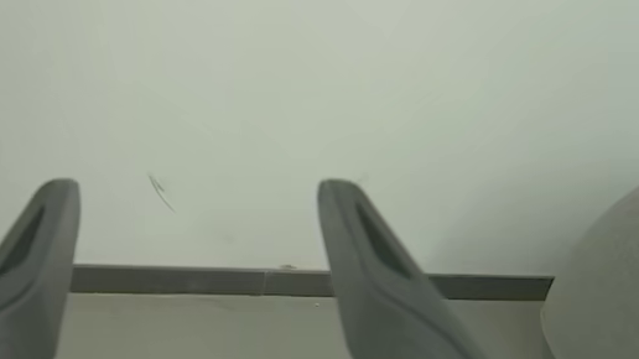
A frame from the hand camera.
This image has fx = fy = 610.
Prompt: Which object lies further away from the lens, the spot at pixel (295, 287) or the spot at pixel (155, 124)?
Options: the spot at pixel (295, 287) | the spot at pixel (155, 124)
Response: the spot at pixel (295, 287)

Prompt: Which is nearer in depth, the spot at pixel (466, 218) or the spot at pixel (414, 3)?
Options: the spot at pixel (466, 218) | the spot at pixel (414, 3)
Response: the spot at pixel (414, 3)

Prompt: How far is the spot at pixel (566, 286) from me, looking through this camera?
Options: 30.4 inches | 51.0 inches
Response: 30.4 inches

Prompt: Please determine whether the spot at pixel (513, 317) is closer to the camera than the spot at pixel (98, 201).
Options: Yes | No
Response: No

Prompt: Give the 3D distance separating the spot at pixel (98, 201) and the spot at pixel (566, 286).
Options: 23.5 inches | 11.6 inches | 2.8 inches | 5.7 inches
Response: 23.5 inches

